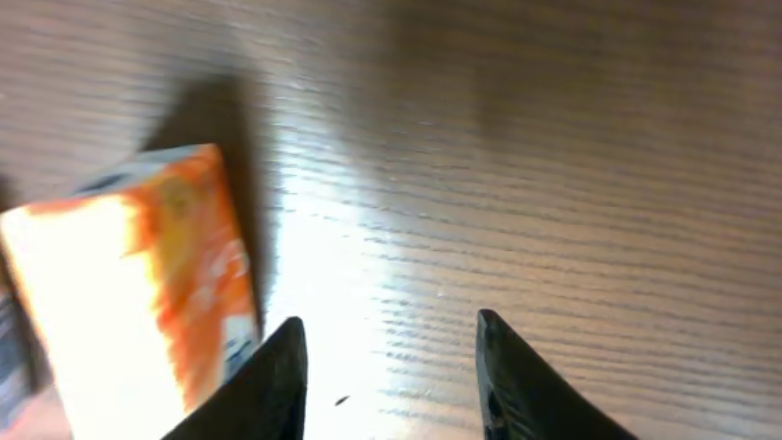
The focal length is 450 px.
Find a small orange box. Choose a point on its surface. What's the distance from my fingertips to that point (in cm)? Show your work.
Where the fingertips would meet: pixel (381, 353), depth ~ 9.5 cm
Small orange box: pixel (150, 293), depth ~ 9.3 cm
Forward = object depth - fingertip depth = 9.3 - 9.5 = -0.2 cm
Right of the fingertips ~ -4.8 cm
Down from the fingertips ~ -1.3 cm
Total distance = sqrt(forward**2 + right**2 + down**2) = sqrt((-0.2)**2 + (-4.8)**2 + (-1.3)**2) = 5.0 cm
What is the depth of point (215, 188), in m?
0.13
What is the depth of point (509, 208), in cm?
14.0
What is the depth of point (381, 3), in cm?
12.2
